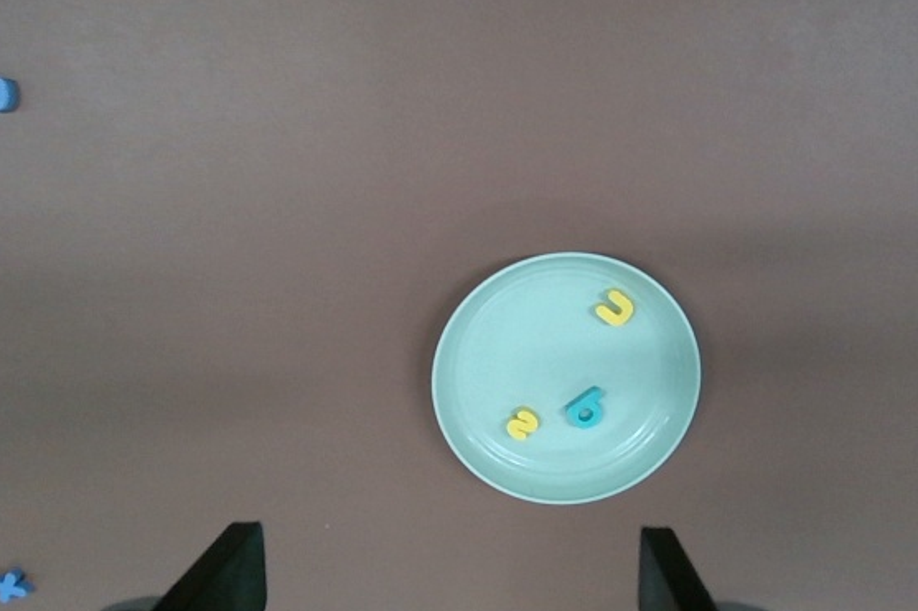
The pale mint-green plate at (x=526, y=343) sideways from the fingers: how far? Right by 3.4 cm
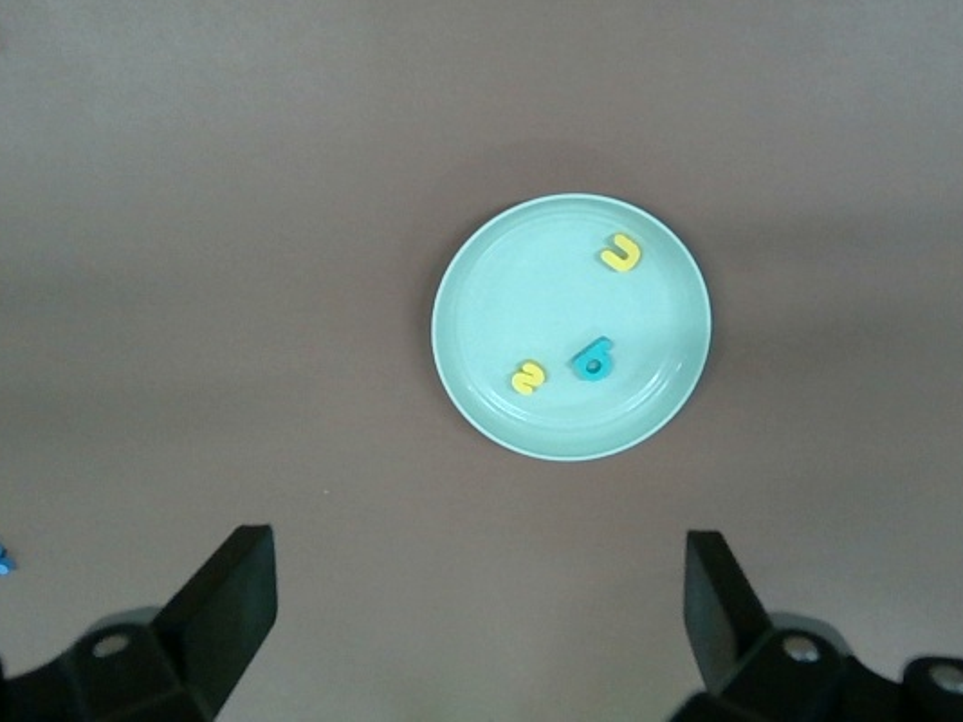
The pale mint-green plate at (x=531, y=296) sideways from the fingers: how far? Right by 1.3 cm
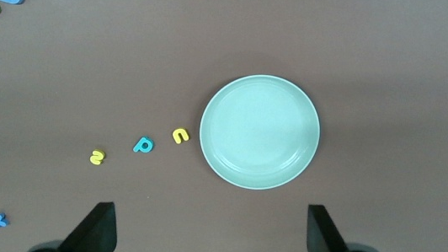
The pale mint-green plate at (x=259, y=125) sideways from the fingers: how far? Right by 5.5 cm
